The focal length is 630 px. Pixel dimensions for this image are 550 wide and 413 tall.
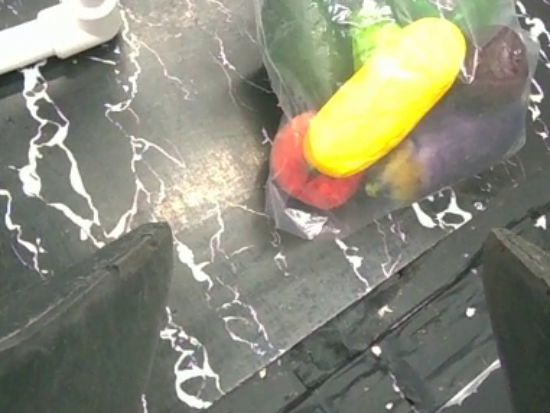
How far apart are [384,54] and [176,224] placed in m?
0.182

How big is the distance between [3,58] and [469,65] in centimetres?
29.9

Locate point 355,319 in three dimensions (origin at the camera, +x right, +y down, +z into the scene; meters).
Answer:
(0.058, 0.079, 0.440)

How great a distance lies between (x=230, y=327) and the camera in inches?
16.64

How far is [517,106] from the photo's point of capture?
1.328 ft

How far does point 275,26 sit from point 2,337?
11.40 inches

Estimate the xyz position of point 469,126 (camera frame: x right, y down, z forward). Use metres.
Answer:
(0.126, -0.051, 0.390)

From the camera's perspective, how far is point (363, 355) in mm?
436

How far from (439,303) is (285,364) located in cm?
12.1

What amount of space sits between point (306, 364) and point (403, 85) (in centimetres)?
20.0

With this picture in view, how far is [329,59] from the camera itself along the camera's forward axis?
34.6cm

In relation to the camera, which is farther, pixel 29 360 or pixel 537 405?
pixel 537 405

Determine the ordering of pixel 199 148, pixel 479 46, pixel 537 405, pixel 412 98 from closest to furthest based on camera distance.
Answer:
pixel 537 405 < pixel 412 98 < pixel 479 46 < pixel 199 148

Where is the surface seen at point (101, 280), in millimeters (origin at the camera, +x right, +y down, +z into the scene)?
(-30, 13, 112)

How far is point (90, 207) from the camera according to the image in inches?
16.71

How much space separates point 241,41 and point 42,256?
20.5cm

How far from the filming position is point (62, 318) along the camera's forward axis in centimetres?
9.8

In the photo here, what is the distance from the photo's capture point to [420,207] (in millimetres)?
461

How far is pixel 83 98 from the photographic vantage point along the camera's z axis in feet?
1.440

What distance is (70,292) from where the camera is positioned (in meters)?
0.106

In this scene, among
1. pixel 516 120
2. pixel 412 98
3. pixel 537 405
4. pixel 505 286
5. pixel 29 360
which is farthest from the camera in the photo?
pixel 516 120

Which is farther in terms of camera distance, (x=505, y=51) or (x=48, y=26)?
(x=48, y=26)

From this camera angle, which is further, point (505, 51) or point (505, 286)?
point (505, 51)
